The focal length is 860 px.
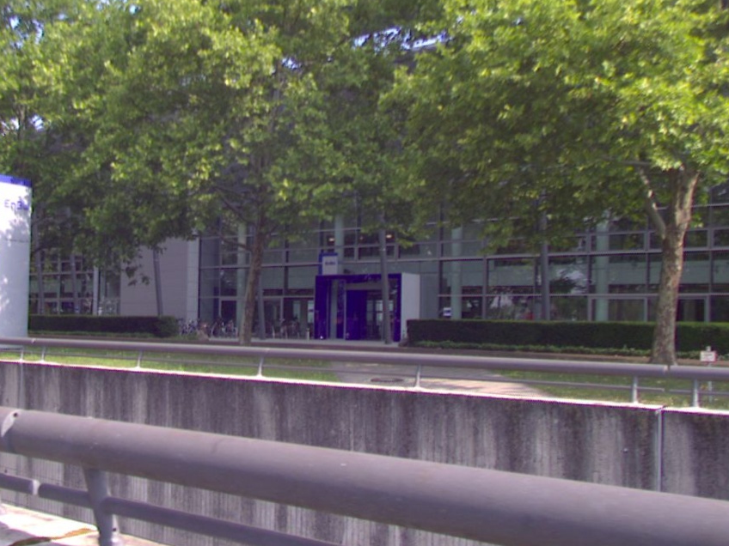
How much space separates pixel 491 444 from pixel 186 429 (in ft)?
14.8

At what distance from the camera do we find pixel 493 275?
54.2 meters

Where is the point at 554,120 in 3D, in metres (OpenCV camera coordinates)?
(3.93, -3.16, 19.70)

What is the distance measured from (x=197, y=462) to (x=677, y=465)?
20.2ft

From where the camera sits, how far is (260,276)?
6263 cm

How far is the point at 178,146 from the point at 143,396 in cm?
1352

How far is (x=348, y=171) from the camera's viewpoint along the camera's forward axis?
23.4m

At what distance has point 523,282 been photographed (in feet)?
175

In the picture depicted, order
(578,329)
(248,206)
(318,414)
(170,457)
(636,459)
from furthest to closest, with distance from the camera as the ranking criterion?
(578,329) > (248,206) > (170,457) > (318,414) > (636,459)

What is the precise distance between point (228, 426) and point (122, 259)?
64.6ft

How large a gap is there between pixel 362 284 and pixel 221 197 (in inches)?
863

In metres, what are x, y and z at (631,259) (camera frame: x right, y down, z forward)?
(12.85, -0.60, 46.22)

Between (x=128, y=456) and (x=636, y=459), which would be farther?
(x=128, y=456)

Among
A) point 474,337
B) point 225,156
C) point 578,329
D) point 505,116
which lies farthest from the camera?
point 474,337

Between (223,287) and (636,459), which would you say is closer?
(636,459)

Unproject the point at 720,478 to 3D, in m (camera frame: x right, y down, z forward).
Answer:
(3.27, 1.90, 8.86)

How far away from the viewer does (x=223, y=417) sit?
1183 cm

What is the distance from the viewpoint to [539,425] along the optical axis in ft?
31.8

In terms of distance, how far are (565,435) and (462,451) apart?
114 cm

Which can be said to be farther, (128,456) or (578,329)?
(578,329)

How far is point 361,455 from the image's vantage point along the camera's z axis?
1070 centimetres

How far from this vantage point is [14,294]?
1053 inches

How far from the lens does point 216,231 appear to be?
2779cm
